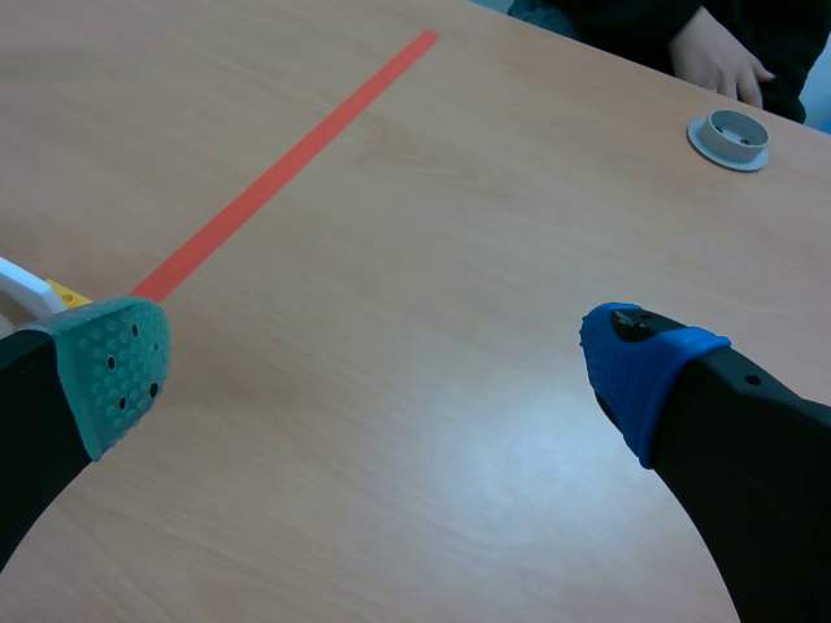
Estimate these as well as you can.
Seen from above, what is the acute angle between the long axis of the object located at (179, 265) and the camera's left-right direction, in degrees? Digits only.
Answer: 62
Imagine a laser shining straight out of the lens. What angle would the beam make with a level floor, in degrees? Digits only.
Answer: 56
